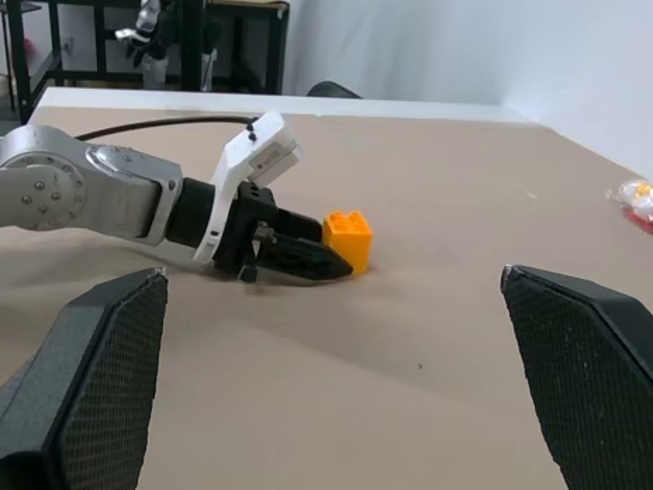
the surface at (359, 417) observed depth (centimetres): 30.2
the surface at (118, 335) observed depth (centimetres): 7.5
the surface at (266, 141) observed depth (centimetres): 35.3
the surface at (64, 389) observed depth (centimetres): 6.2
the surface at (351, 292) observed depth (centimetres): 41.1
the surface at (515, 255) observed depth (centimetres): 50.4
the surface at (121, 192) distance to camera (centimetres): 34.3
